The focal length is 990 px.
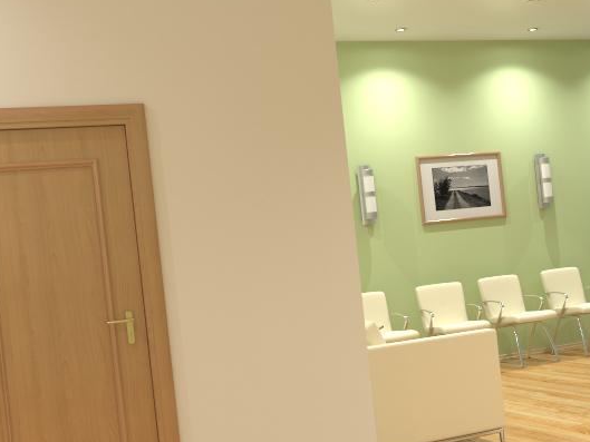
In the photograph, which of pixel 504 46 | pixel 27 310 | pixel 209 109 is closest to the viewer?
pixel 27 310

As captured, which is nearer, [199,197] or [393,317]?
[199,197]

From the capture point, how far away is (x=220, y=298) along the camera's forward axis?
4928 millimetres

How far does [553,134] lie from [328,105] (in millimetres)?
5942

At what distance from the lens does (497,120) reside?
33.8 ft

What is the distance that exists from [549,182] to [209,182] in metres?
6.19

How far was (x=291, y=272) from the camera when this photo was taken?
506 centimetres

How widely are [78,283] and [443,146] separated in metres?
6.00

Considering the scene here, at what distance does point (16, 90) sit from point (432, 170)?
19.5ft

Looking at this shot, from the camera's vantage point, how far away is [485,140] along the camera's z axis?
33.6 ft

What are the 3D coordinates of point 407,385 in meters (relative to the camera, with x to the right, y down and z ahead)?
(0.66, 0.96, 5.71)

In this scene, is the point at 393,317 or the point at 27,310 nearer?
the point at 27,310

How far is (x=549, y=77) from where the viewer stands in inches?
415

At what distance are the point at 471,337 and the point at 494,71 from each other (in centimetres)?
510

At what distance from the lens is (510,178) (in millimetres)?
10299

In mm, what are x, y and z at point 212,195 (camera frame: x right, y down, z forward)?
(-403, -125, 4951)

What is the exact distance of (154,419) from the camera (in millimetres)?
4791

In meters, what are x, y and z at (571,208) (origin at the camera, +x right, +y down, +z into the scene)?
(3.00, -0.14, 10.54)

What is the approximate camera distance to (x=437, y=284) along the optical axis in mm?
9729

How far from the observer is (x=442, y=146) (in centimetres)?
1005

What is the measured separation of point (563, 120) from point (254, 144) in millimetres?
6387

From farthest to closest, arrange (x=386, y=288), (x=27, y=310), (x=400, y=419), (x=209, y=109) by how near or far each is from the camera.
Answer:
(x=386, y=288) > (x=400, y=419) > (x=209, y=109) > (x=27, y=310)

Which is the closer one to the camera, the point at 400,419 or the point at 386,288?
the point at 400,419
